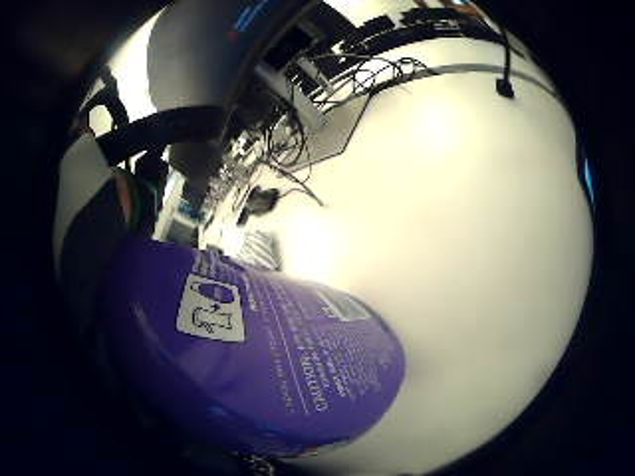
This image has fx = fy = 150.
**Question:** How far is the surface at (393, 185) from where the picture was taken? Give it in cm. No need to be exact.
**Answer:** ~16 centimeters

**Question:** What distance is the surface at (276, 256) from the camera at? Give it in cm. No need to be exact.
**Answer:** ~26 centimeters

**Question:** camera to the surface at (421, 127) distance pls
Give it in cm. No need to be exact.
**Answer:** ~17 centimeters

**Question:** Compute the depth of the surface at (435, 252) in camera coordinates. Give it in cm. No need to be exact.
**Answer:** ~11 centimeters

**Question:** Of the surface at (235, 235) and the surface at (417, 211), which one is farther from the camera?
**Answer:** The surface at (235, 235)

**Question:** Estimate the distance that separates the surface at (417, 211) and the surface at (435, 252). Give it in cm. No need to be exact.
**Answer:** ~5 centimeters

